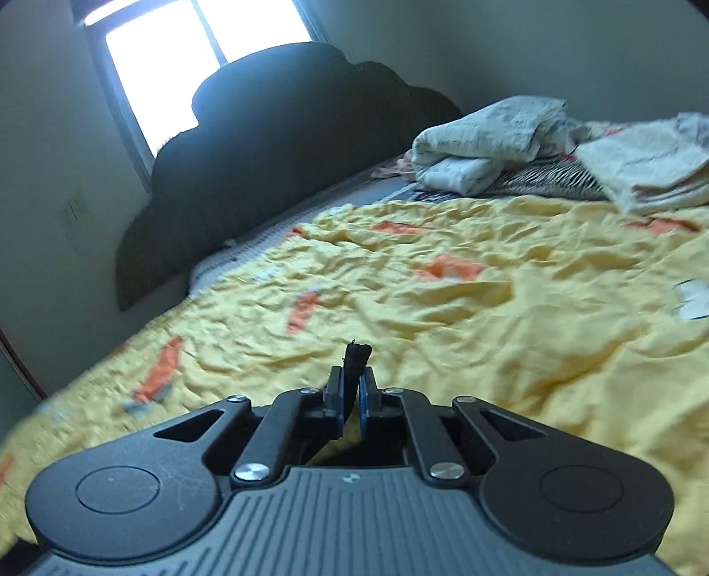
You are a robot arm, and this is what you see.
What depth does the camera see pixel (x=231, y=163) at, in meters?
1.301m
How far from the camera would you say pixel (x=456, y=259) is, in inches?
14.1in
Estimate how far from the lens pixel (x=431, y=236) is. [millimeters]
470mm
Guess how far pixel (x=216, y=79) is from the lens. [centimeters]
116.9cm
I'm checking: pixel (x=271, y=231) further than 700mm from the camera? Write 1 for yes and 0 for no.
1
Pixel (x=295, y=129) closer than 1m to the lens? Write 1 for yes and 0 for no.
0
